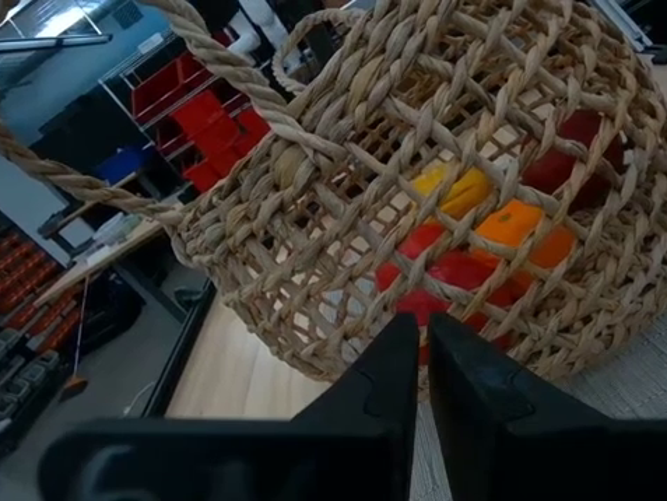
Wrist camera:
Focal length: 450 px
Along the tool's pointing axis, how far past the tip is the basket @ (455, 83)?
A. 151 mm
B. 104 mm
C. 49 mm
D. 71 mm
B.
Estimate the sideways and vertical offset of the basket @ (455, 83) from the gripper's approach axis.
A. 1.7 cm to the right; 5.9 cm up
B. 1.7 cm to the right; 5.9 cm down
A.
